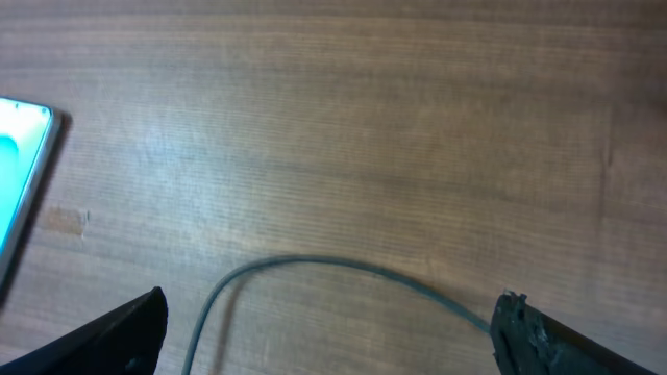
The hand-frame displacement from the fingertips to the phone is 20.4 cm to the left, 1.8 cm up and 15.0 cm forward.
